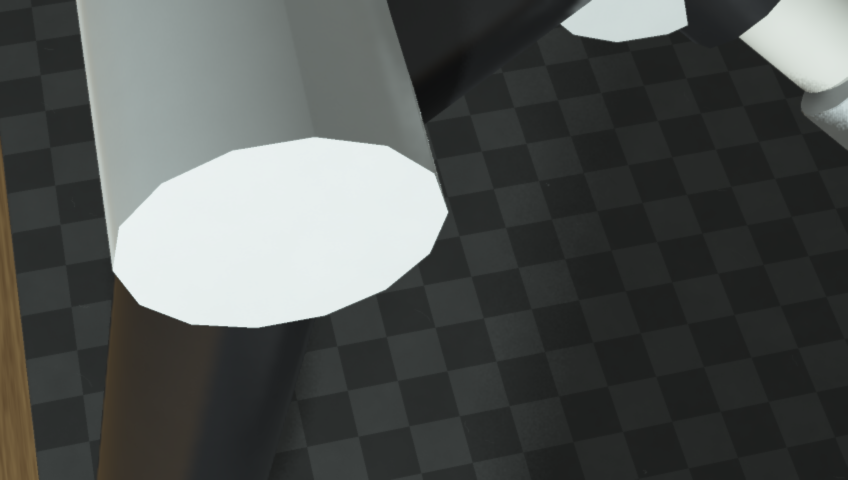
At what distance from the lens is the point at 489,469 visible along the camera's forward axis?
0.933 meters

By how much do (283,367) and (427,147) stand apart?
5.31 inches

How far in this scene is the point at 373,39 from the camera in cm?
40.2

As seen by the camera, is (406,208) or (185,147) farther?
(406,208)

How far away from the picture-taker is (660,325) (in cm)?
99.2

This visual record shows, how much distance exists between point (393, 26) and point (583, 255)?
0.616m

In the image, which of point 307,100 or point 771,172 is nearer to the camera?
point 307,100

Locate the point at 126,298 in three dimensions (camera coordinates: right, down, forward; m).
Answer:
(-0.094, 0.019, 0.482)

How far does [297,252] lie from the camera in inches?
16.12

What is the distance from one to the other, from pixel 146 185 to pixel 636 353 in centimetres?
64.5

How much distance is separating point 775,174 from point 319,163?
736 millimetres

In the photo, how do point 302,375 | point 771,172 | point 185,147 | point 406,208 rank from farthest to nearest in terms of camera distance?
point 771,172 → point 302,375 → point 406,208 → point 185,147

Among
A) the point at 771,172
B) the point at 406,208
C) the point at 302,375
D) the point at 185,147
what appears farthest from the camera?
the point at 771,172

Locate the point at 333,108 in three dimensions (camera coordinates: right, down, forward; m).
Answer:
(-0.022, -0.032, 0.376)

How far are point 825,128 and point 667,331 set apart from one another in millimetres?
404

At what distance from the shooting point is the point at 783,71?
0.597 metres

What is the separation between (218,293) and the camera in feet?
1.372

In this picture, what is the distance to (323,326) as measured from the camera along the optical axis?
0.983m

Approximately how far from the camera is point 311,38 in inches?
15.23

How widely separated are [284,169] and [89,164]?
697 mm

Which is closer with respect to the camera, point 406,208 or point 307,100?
point 307,100

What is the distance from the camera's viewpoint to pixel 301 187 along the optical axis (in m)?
0.384

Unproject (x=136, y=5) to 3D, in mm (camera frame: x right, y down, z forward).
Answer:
(-75, -61, 399)
